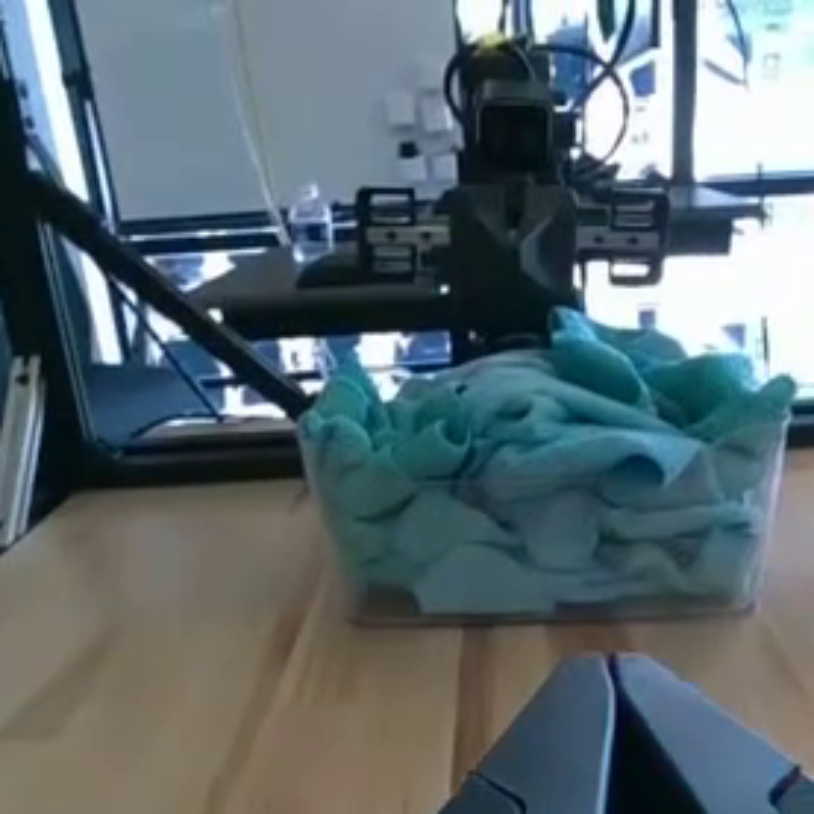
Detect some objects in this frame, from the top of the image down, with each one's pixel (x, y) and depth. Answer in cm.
white whiteboard: [321, 71]; 333.8 cm
teal cloth: [595, 465]; 45.7 cm
clear plastic bin: [498, 542]; 49.4 cm

